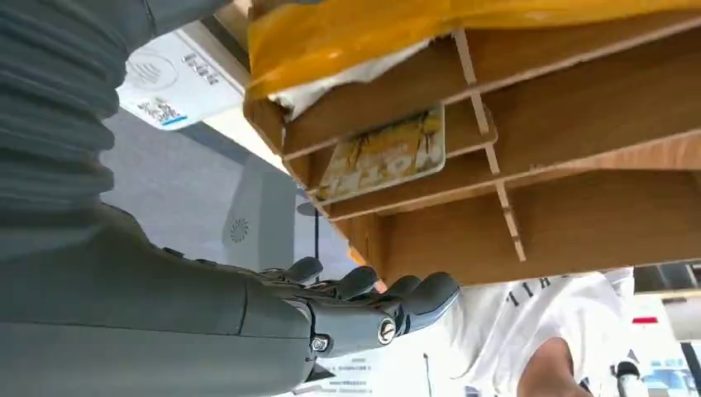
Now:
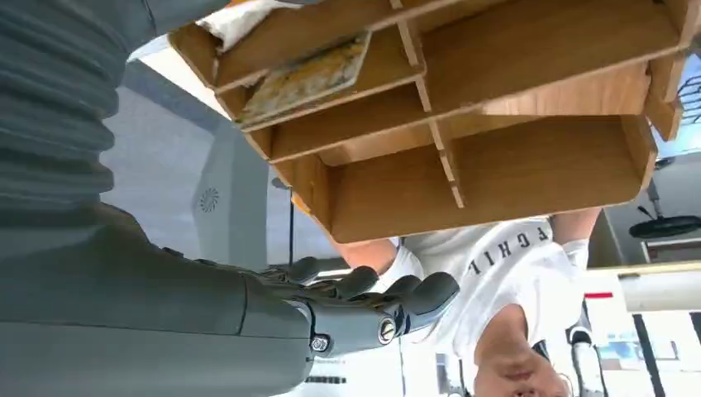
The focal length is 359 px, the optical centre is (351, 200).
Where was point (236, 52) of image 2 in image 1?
[304, 121]
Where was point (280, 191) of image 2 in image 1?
[307, 218]
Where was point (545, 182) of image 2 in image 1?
[611, 234]
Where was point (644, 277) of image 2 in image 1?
[690, 301]
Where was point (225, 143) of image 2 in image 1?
[254, 173]
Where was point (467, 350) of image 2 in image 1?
[508, 388]
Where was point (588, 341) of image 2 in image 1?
[636, 373]
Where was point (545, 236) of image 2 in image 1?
hidden
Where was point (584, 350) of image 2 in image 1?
[631, 383]
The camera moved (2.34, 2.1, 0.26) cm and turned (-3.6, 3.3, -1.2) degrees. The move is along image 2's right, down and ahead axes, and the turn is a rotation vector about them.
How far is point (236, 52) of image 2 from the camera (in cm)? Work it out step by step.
In image 1: (304, 121)
Lens distortion: small
Without the rotation = (304, 121) rotated by (3.6, -3.3, 1.2) degrees = (284, 95)
Parallax in x = 284 - 236 = 48 px
Pixels from centre = 284 - 351 = -67 px
Depth = (focal length * move right - pixels from centre * move ahead) / parallax = (359 * 2.34 - (-67) * 0.26) / 48 = (840.06 - (-17.42)) / 48 = 857.48 / 48 = 17.9 cm
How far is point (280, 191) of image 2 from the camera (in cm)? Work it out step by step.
In image 1: (307, 218)
Lens distortion: small
Without the rotation = (307, 218) rotated by (3.6, -3.3, 1.2) degrees = (286, 194)
Parallax in x = 286 - 280 = 6 px, too small to triangulate
Depth by eye ≈ 262.3 cm
